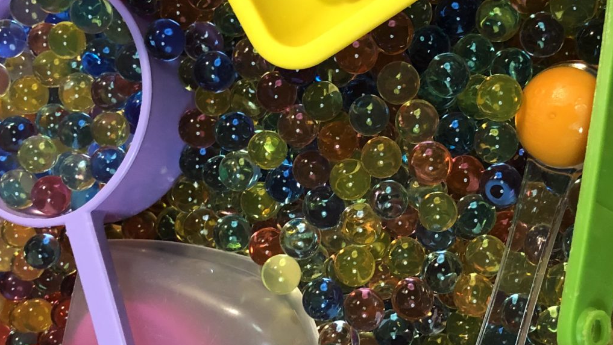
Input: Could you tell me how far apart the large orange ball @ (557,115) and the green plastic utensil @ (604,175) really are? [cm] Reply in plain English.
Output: Straight line: 1.9 cm.
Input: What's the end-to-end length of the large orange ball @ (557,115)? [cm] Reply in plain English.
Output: Roughly 2.4 cm at its longest.
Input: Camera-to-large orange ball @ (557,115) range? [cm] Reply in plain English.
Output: Looks like 28.2 cm.
